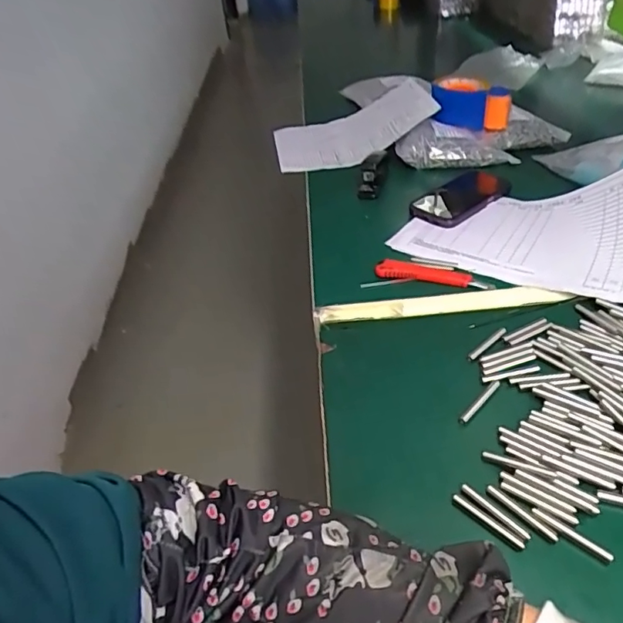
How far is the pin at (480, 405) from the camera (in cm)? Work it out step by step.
Edges: (499, 381), (461, 423)
Physical span: about 5.0 cm
Span in pixels = sqrt((499 - 461)^2 + (423 - 381)^2) = 57 px
Focal length: about 510 px
Depth = focal length * physical span / span in pixels = 510 * 5.0 / 57 = 44.7 cm
